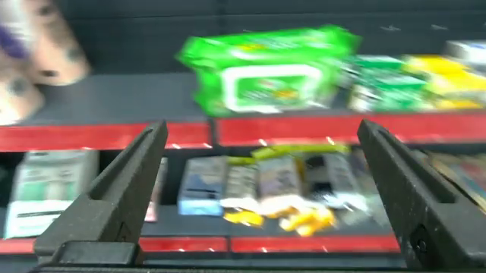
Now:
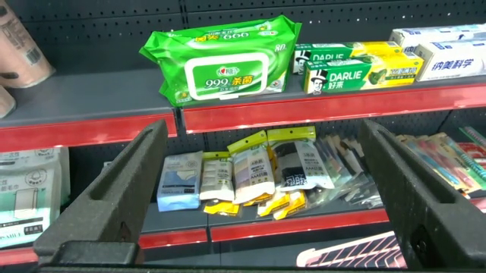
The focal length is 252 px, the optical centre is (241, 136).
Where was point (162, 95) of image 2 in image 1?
[196, 103]
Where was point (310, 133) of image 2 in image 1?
[344, 147]
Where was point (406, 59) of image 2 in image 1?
[475, 80]
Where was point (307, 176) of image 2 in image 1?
[336, 191]
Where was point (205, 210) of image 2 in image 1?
[227, 218]
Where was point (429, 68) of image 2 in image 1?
out of view
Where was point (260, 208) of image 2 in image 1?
[284, 221]
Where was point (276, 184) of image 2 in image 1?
[304, 198]
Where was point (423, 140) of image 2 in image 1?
[468, 163]
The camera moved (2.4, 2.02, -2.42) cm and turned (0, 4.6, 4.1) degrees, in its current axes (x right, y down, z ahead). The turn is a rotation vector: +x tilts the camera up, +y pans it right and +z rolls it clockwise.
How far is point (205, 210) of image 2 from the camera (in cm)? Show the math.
Same point in image 1: (227, 218)
Lens distortion: small
Without the rotation = (227, 218) rotated by (0, -4.6, -4.1) degrees = (213, 220)
Disparity in y = 220 − 210 = 10 px
Pixels from centre = 220 − 136 = 84 px
Depth = (focal length × move down − pixels from centre × move ahead) / disparity = (252 × 2.02 − 84 × (-2.42)) / 10 = (509.04 − (-203.28)) / 10 = 712.32 / 10 = 71.2 cm
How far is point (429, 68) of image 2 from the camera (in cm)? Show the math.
Same point in image 1: out of view, so can't triangulate
Estimated depth ≈ 41.4 cm
